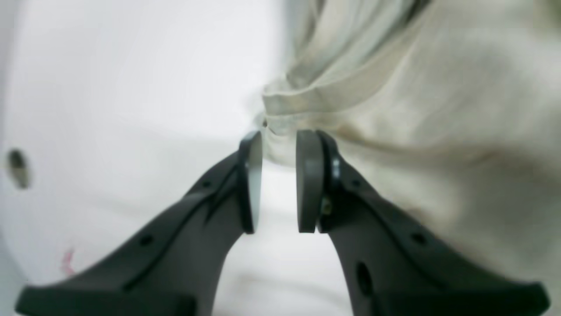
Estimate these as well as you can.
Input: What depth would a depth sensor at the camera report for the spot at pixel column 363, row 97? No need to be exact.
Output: About 202 millimeters.
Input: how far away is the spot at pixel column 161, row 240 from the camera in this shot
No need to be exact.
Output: About 60 millimeters.
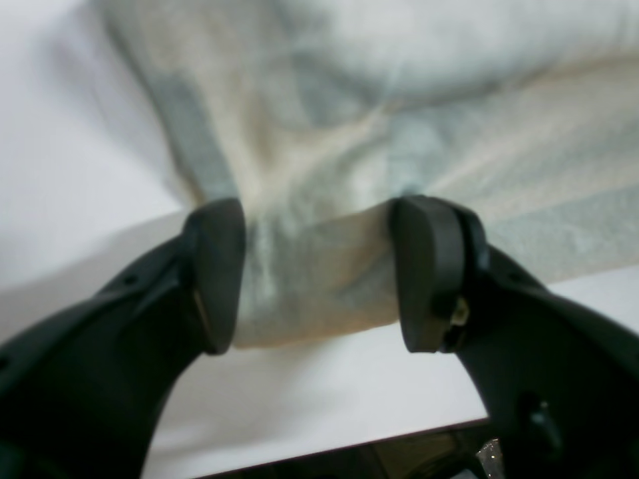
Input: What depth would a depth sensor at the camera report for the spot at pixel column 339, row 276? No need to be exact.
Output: About 137 millimeters.
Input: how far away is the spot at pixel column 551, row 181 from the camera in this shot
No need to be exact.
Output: About 127 millimeters.
